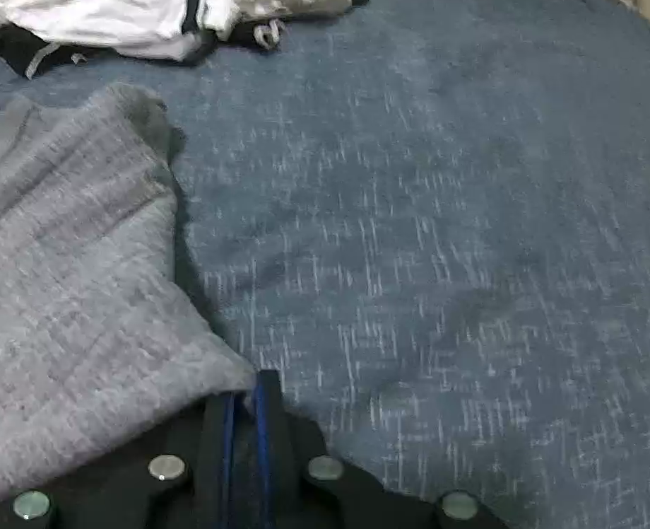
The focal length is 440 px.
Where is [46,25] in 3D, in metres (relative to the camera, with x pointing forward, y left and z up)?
(0.298, 0.246, 0.228)

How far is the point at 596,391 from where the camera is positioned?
6.55 inches

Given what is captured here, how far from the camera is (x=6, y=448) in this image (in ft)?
0.30

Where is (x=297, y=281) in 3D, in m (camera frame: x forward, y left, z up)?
(0.188, 0.012, -0.007)

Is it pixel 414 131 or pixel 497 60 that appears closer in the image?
pixel 414 131

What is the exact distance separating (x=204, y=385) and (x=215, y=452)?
3.1 cm

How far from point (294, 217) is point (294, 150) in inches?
2.21

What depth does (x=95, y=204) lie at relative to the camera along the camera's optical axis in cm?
17.0

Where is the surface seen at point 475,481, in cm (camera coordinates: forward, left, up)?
(14.2, -6.0, -7.9)

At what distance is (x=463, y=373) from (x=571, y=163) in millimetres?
200

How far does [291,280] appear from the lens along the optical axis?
18.8 centimetres

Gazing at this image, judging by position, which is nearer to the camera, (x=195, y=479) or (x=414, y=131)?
(x=195, y=479)

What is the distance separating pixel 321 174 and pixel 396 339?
105mm

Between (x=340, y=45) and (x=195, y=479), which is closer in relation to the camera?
(x=195, y=479)

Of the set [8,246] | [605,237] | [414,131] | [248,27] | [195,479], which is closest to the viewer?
[195,479]

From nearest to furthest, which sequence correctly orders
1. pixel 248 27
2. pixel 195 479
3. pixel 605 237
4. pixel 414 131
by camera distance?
pixel 195 479, pixel 605 237, pixel 414 131, pixel 248 27

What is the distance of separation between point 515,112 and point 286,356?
271mm

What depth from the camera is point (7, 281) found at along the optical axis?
5.87 inches

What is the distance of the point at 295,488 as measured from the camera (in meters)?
0.07

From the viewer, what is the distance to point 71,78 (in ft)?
0.96

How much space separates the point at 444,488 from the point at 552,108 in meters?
0.32

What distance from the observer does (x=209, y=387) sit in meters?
0.11

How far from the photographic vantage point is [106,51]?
1.043 ft
